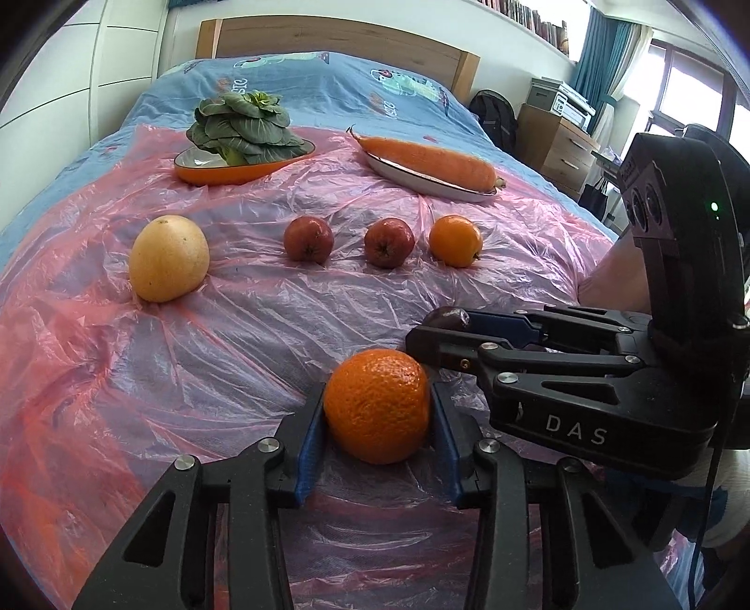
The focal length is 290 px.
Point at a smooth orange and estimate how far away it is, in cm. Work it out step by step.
Location: (456, 240)
Opposite edges: (429, 232), (481, 250)
Apparent size = √((481 - 429)² + (250 - 232)²) = 55 px
Real size ≈ 4.1 cm
Distance from the camera = focal length · real size / apparent size = 290 · 4.1 / 55 = 21.6 cm
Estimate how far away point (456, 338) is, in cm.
12.5
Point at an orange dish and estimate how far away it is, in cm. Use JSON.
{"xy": [225, 171], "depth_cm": 21.7}
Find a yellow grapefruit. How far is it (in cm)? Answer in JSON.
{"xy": [169, 258], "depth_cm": 11.9}
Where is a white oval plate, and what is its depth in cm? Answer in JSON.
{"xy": [422, 181], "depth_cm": 28.8}
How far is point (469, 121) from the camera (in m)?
1.037
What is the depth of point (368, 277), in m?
0.171
